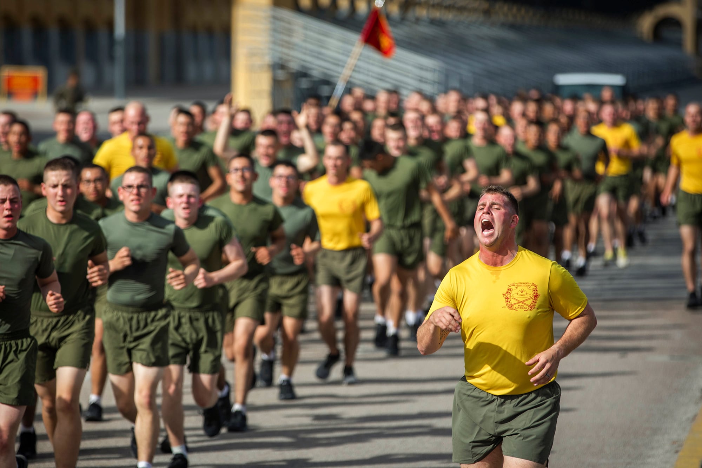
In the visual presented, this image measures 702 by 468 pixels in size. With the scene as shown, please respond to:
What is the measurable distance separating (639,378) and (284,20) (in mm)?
36821

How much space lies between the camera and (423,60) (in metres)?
56.4

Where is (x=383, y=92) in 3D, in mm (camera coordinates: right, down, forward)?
(515, -2237, 35031)

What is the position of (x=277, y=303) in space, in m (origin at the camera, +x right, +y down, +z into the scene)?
(-0.62, 0.59, 18.64)

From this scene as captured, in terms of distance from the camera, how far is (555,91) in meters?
63.6

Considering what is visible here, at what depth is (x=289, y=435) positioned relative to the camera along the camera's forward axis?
1617cm

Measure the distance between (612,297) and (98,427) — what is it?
1256 cm

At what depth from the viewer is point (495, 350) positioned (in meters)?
10.4

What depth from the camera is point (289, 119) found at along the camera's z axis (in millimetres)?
24953

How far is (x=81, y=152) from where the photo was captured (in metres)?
21.8

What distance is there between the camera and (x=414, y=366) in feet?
68.5

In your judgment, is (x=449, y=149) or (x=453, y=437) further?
(x=449, y=149)

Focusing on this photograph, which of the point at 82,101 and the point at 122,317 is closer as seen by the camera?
the point at 122,317

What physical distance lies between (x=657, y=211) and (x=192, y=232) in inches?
1245

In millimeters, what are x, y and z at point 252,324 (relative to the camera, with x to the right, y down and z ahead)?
(-755, 695, 16891)

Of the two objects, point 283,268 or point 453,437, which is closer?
point 453,437

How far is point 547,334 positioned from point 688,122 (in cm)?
1604

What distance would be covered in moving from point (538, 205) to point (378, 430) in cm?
1204

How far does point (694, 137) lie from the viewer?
2595cm

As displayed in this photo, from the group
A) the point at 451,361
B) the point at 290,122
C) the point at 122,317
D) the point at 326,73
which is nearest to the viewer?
the point at 122,317

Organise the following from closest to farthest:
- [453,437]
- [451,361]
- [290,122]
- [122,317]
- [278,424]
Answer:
[453,437] → [122,317] → [278,424] → [451,361] → [290,122]

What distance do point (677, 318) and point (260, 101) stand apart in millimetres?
30372

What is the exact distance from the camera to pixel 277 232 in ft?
57.5
